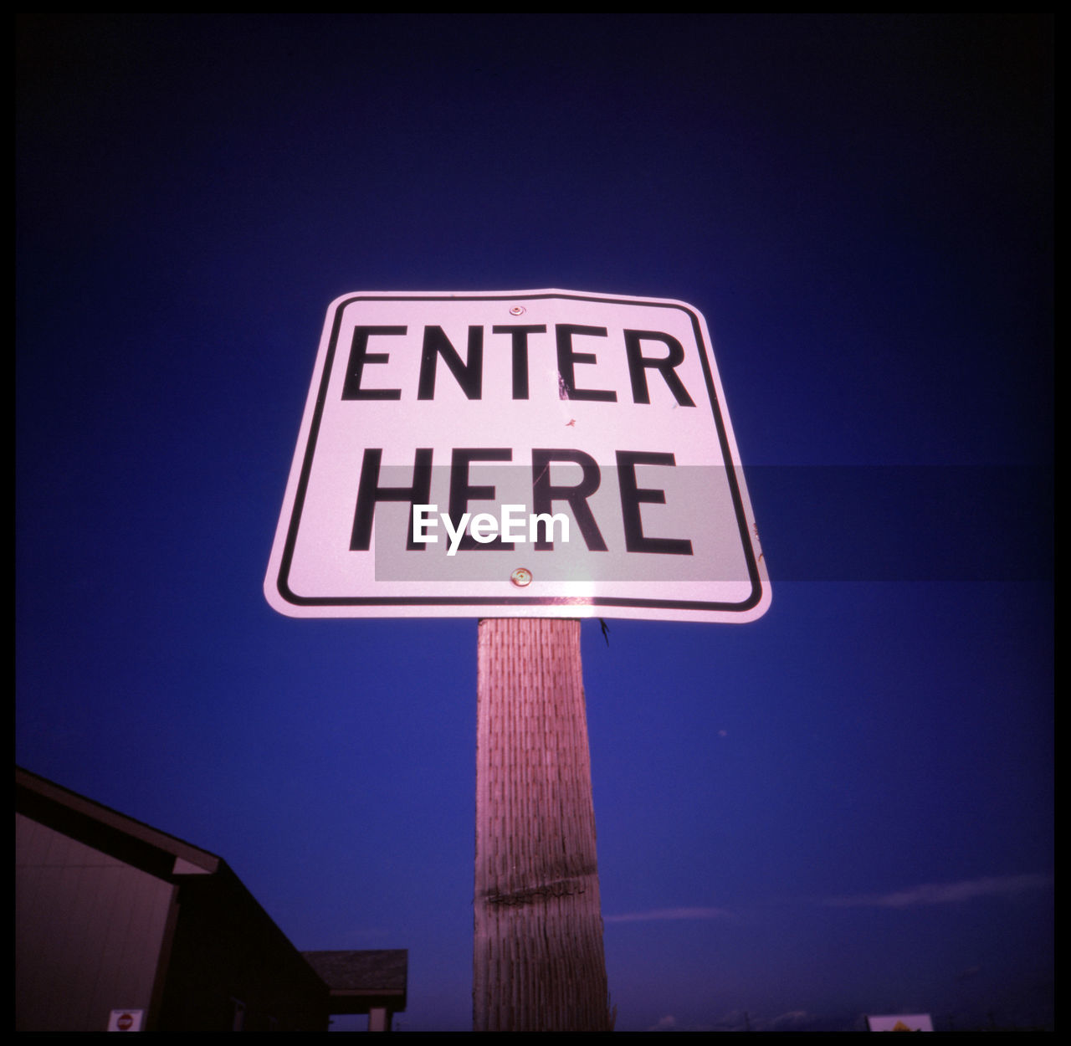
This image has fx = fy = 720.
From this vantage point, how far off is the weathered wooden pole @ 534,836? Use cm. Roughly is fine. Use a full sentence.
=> From the lens, the weathered wooden pole @ 534,836 is about 106cm away.
